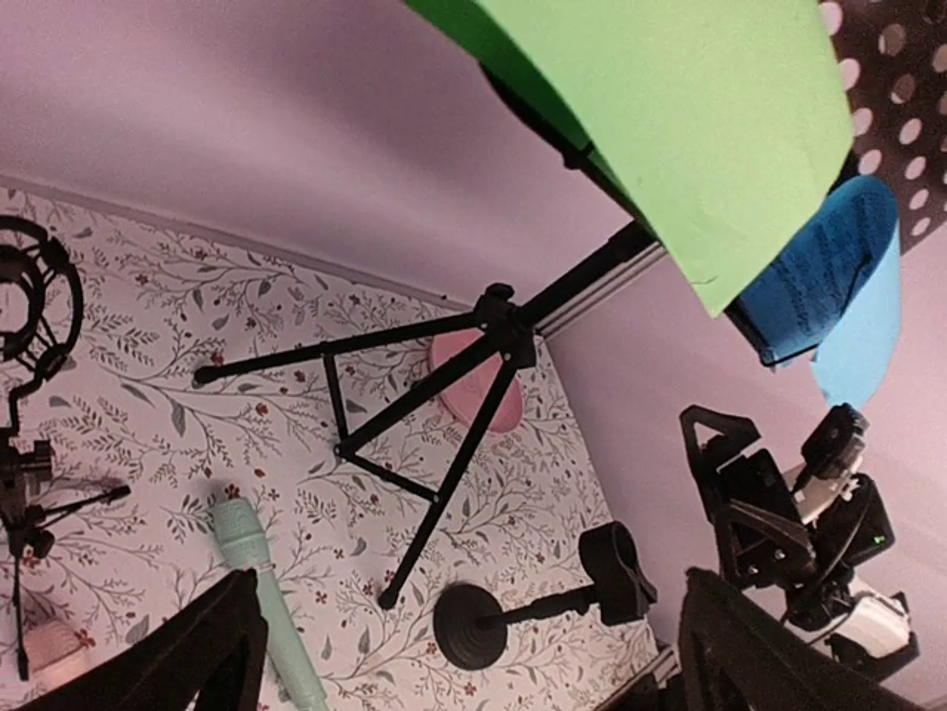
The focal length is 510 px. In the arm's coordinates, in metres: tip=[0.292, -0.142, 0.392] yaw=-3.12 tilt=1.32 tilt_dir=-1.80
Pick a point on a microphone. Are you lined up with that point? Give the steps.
Microphone: pixel (241, 539)
Spot straight below the gripper: (139, 657)
Offset right in the picture ~ 0.058 m
Offset up in the picture ~ 0.127 m
Picture right, in the arm's axes = (cos(yaw), sin(yaw)) = (cos(-3.12), sin(-3.12)) = (-1.000, -0.022)
Picture up, in the arm's axes = (-sin(yaw), cos(yaw)) = (0.022, -1.000)
Move = offset right * picture right + offset up * picture up = 0.058 * (-1.000, -0.022) + 0.127 * (0.022, -1.000) = (-0.055, -0.128) m
Target = tip + move = (0.292, -0.142) + (-0.055, -0.128) = (0.237, -0.270) m
Length of the move = sqrt((-0.055)**2 + (-0.128)**2) = 0.139 m
Lined up (within 0.02 m)? 0.139 >= 0.02, so no
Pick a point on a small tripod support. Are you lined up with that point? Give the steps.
Small tripod support: pixel (508, 325)
Spot straight below the gripper: (139, 657)
Offset right in the picture ~ 0.136 m
Offset up in the picture ~ 0.261 m
Picture right, in the arm's axes = (cos(yaw), sin(yaw)) = (cos(-3.12), sin(-3.12)) = (-1.000, -0.022)
Picture up, in the arm's axes = (-sin(yaw), cos(yaw)) = (0.022, -1.000)
Move = offset right * picture right + offset up * picture up = 0.136 * (-1.000, -0.022) + 0.261 * (0.022, -1.000) = (-0.130, -0.264) m
Target = tip + move = (0.292, -0.142) + (-0.130, -0.264) = (0.162, -0.406) m
Length of the move = sqrt((-0.130)**2 + (-0.264)**2) = 0.294 m
Lined up (within 0.02 m)? 0.294 >= 0.02, so no
